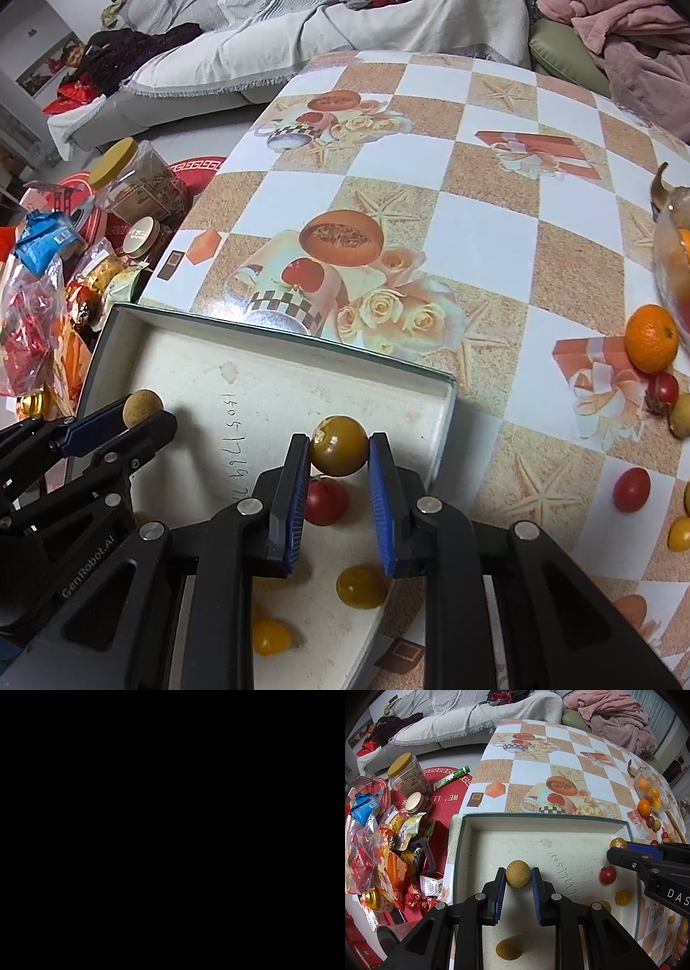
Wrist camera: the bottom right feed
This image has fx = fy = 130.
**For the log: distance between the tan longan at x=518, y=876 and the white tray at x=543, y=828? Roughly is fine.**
7 cm

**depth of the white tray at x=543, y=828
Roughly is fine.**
15 cm

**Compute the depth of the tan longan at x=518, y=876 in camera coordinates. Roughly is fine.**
11 cm

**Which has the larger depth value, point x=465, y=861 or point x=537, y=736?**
Point x=537, y=736

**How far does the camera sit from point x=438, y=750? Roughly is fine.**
104 cm

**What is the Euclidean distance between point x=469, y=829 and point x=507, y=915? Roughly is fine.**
10 cm

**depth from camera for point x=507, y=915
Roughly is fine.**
12 cm

